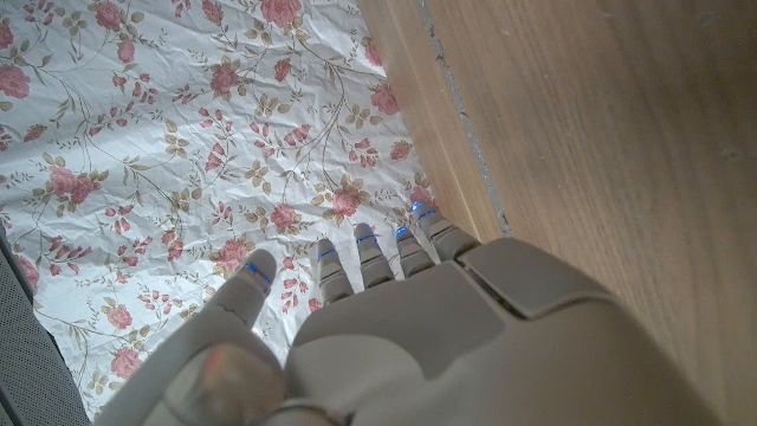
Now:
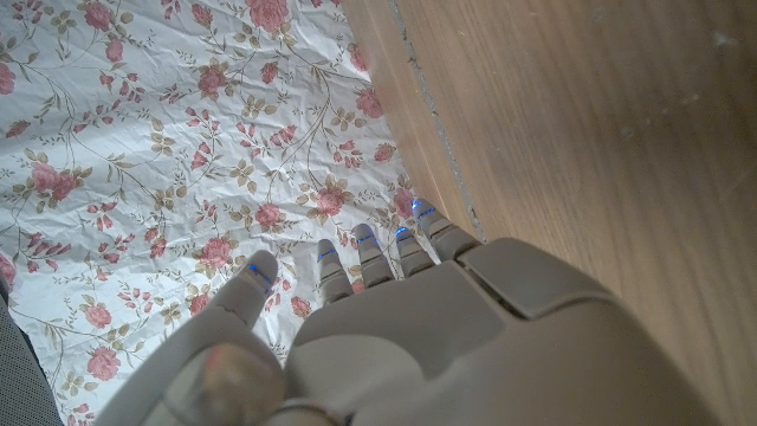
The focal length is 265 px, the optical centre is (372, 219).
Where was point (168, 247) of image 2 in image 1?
[185, 250]
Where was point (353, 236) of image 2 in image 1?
hidden
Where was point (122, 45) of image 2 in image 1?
[133, 45]
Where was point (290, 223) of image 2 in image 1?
[306, 224]
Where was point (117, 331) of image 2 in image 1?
[138, 332]
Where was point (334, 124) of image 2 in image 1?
[348, 122]
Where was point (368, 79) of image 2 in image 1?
[383, 74]
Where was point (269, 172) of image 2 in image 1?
[283, 172]
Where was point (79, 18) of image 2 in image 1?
[90, 19]
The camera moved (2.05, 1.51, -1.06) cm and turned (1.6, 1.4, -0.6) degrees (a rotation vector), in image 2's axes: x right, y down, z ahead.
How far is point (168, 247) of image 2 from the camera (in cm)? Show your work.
Match in image 1: (185, 250)
Lens distortion: small
Without the rotation = (185, 250) rotated by (-1.6, -1.4, 0.6) degrees = (174, 256)
Disparity in y = 256 - 247 = 9 px, too small to triangulate
Depth by eye ≈ 51.3 cm
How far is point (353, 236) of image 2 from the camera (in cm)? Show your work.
Match in image 1: hidden, so can't triangulate
Depth by eye ≈ 52.8 cm
